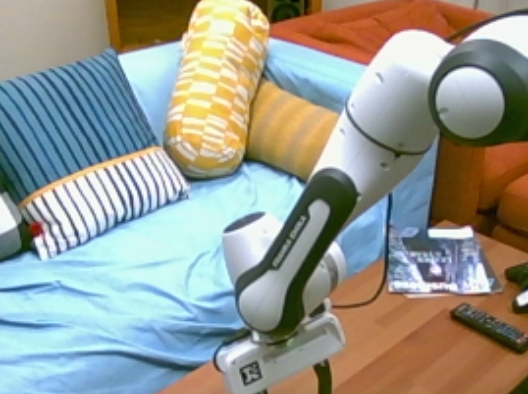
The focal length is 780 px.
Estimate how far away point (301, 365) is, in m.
1.193
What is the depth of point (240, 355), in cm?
114.0
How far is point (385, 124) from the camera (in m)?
0.860
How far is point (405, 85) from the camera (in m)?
0.833
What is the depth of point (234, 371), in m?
1.141
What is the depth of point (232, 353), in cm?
114.0
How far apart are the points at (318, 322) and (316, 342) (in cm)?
3.6
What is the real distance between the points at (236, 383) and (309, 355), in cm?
12.3
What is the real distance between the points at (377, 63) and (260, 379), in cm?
50.8
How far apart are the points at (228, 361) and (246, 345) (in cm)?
3.6
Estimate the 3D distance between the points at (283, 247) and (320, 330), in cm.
27.4
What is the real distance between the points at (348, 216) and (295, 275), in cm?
10.3
